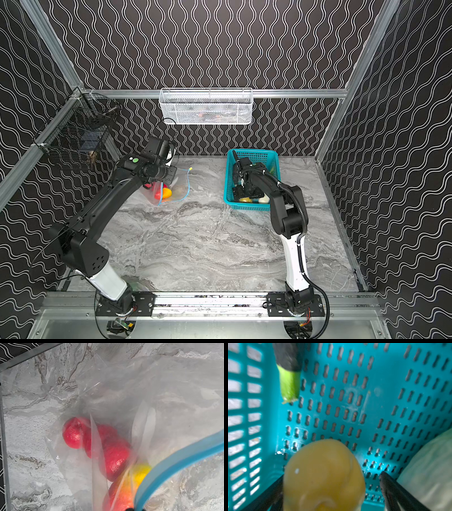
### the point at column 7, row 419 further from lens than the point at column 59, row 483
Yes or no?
Yes

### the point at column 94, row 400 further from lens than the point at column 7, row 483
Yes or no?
No

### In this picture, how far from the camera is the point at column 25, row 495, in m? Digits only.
0.434

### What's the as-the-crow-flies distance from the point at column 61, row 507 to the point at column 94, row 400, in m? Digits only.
0.217

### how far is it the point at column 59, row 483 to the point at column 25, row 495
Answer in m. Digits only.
0.088

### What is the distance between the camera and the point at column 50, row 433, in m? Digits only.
0.427

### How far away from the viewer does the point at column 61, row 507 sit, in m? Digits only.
0.397

